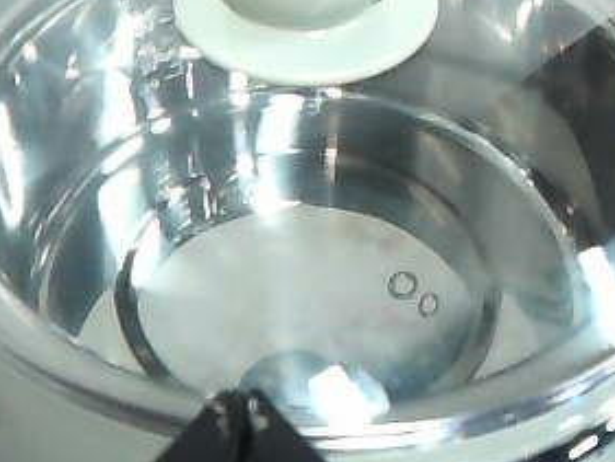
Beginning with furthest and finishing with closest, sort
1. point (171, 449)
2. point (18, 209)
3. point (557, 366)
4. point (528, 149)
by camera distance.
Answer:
point (528, 149) → point (18, 209) → point (557, 366) → point (171, 449)

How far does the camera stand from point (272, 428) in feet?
0.38

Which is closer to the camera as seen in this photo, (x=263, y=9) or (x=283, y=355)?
(x=263, y=9)

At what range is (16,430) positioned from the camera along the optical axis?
251mm

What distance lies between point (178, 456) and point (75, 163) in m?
0.26

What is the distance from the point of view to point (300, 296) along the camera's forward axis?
376 mm

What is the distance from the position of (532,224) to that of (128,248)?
0.15 meters

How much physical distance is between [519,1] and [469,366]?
12.6 cm

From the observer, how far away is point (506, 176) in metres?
0.36

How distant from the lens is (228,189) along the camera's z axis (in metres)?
0.39

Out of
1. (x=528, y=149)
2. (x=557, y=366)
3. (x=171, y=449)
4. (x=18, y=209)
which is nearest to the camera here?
(x=171, y=449)

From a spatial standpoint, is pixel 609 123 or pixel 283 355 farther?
pixel 283 355

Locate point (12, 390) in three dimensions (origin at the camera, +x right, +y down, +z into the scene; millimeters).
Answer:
(-72, 39, 237)

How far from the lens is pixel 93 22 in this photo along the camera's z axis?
0.35m

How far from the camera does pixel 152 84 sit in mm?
367

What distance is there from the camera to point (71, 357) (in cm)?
22.7

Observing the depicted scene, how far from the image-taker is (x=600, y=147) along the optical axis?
323 millimetres

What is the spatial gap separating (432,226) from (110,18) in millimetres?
143

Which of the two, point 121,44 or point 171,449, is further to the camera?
point 121,44

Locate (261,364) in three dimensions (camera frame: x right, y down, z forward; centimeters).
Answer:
(-1.7, 4.8, 35.8)

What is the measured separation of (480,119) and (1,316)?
197mm

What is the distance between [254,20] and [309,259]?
15.0 cm

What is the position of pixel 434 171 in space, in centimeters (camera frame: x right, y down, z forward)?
(4.8, -2.2, 37.9)
